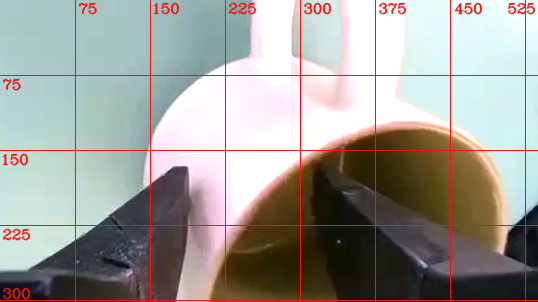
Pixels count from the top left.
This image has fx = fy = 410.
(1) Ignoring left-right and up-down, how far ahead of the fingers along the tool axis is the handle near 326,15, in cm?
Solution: 9.0
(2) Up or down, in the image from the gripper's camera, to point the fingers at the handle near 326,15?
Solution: up
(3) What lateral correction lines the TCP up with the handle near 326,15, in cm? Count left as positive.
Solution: -3.4
